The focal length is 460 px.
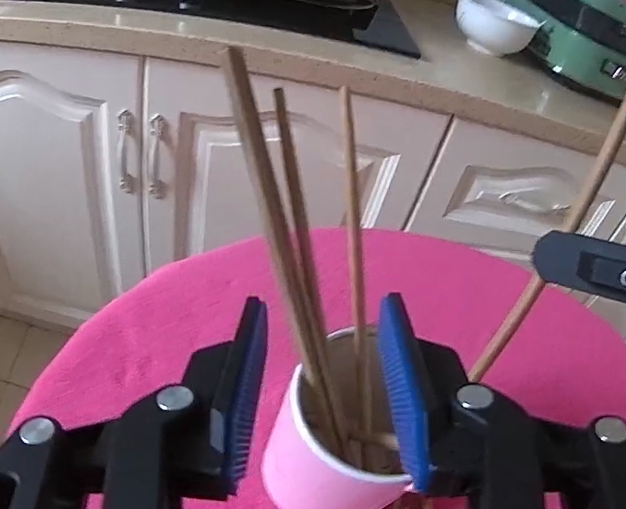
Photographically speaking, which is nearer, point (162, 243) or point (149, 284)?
point (149, 284)

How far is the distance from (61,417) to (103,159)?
0.468 metres

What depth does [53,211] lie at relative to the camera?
0.699 m

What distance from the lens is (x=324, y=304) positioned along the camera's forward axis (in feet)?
1.210

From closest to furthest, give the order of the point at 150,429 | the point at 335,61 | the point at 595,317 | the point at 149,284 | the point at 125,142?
the point at 150,429, the point at 149,284, the point at 595,317, the point at 335,61, the point at 125,142

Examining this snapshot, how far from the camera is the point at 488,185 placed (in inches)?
25.47

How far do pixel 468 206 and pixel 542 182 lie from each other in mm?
124

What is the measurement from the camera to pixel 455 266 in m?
0.431

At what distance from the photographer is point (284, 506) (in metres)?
0.240

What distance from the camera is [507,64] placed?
677mm

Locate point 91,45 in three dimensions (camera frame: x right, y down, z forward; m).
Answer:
(-0.279, -0.252, 0.484)

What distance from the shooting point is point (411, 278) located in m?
0.408

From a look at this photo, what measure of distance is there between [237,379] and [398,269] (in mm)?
333

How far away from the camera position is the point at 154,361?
0.298 meters

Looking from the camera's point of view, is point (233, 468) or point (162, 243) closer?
point (233, 468)

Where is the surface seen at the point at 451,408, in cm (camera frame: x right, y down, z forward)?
(2.5, 2.9, 7.9)

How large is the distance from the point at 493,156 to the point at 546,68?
26.8 centimetres

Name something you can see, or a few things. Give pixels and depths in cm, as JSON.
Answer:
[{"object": "round pink table", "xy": [182, 314], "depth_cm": 33.0}, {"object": "pink cup", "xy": [316, 473], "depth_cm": 18.5}]
